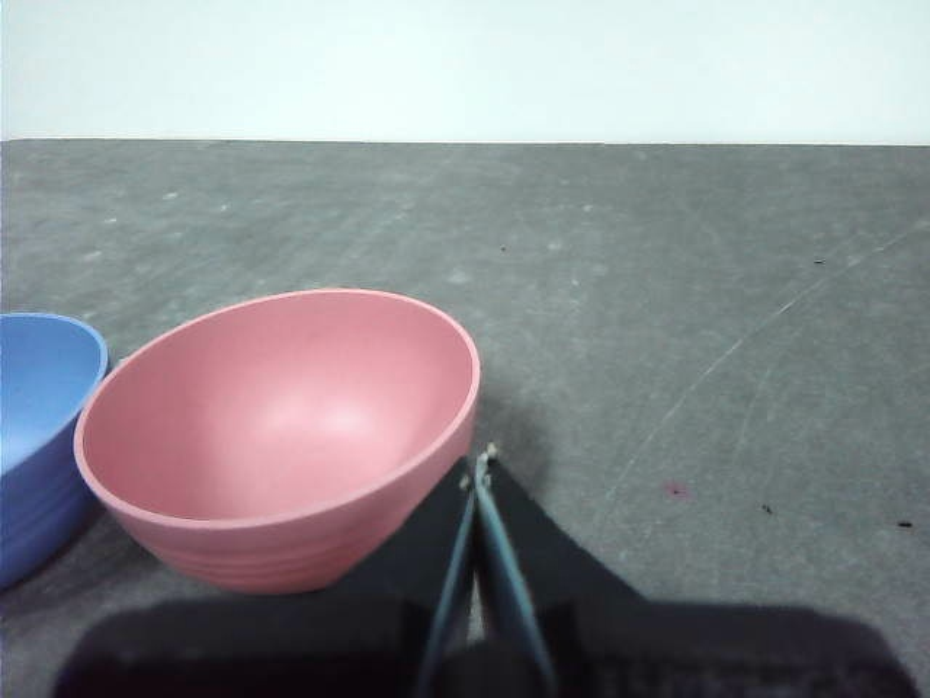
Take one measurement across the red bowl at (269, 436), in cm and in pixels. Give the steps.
Actual size ≈ 14.6 cm
Edges: (153, 551), (405, 299)
Size in pixels = sqrt((405 - 153)^2 + (551 - 299)^2) = 356 px
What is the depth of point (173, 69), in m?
0.78
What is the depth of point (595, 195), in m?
0.59
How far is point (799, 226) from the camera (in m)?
0.51
